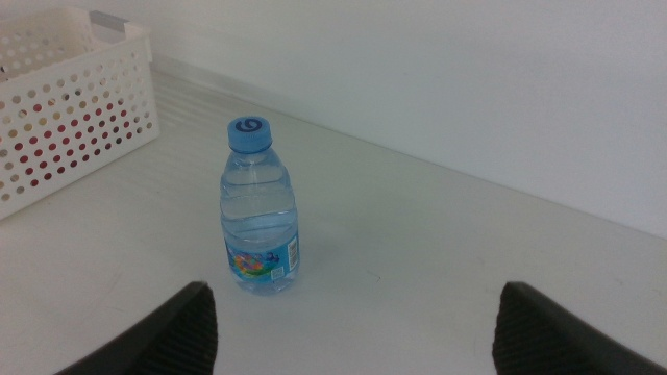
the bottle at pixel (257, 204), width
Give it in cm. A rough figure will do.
6cm
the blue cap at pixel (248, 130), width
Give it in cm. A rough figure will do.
3cm
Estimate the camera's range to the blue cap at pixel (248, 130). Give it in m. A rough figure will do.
0.34m
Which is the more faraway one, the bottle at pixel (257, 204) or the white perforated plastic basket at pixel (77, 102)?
the white perforated plastic basket
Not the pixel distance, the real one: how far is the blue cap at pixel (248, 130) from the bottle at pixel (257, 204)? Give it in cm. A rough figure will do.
6cm
